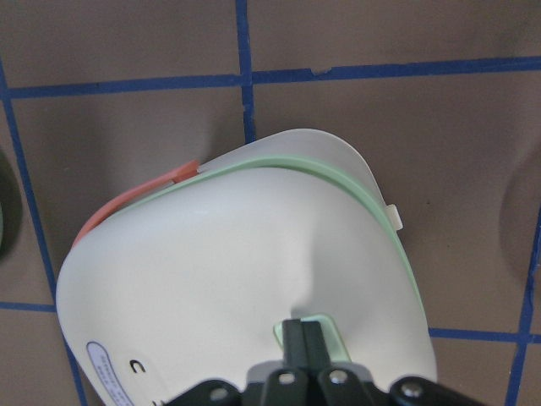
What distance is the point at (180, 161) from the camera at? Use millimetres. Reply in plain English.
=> 362mm, roughly.
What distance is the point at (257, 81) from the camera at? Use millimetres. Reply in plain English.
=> 325mm, roughly.
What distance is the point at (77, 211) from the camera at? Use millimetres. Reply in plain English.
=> 401mm, roughly.
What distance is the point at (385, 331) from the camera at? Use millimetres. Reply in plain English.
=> 180mm, roughly.
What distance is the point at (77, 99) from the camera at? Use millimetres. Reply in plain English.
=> 360mm, roughly.
